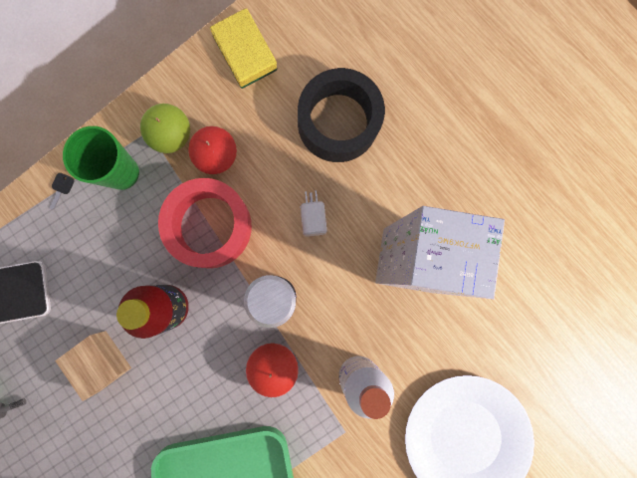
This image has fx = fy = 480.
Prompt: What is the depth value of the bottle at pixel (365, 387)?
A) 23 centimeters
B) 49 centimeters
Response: B

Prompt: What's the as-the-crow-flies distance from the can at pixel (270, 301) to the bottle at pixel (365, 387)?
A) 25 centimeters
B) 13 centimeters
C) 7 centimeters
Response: B

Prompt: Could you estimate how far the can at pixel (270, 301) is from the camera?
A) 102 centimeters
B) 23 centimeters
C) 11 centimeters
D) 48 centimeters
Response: D

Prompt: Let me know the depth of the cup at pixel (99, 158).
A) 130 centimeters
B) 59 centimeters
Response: B

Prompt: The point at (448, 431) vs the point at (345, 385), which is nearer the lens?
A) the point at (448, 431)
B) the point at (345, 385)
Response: B

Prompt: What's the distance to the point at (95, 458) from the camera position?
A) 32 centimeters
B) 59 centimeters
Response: B

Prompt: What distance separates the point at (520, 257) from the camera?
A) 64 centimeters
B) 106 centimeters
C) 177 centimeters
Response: A

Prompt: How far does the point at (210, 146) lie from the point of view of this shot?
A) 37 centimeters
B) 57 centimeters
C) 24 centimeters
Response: B

